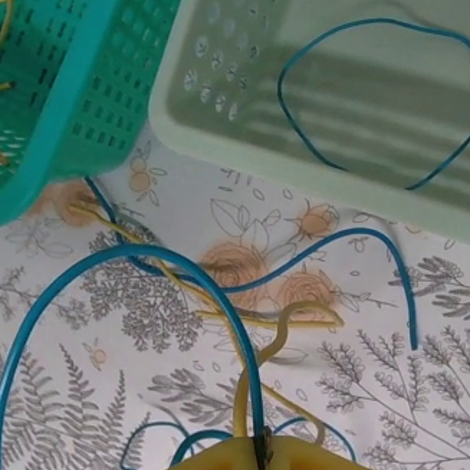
**Question:** if the gripper shifts left, is it moving toward the teal basket at (91, 26)? Yes or no?
**Answer:** Yes.

**Question:** Would the gripper's fingertips be short of the teal basket at (91, 26) after a 10 cm push forward? Yes or no?
**Answer:** Yes.

**Question:** Which way in the image should the gripper move, vertically, to back off from the teal basket at (91, 26)? Reply with up or down.
**Answer:** Down.

